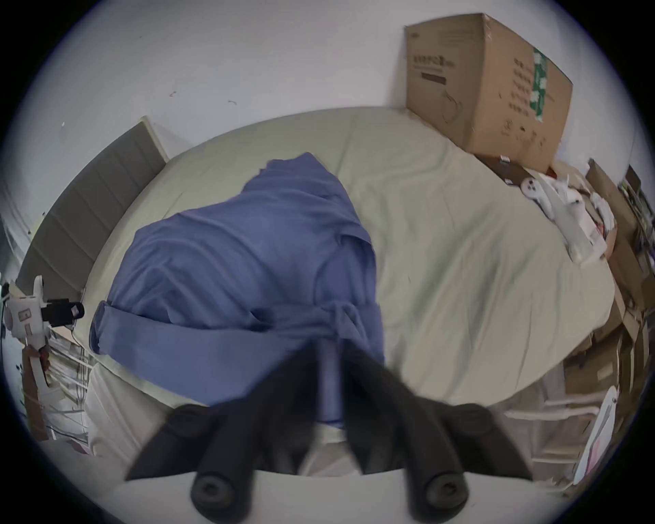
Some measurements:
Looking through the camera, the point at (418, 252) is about 10.3 inches away.
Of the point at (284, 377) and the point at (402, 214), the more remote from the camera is the point at (402, 214).
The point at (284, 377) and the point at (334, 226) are 7.4 inches apart.
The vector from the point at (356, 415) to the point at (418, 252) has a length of 9.6 inches.
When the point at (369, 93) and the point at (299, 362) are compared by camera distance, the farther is the point at (369, 93).
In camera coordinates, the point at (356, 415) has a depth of 2.6 inches.
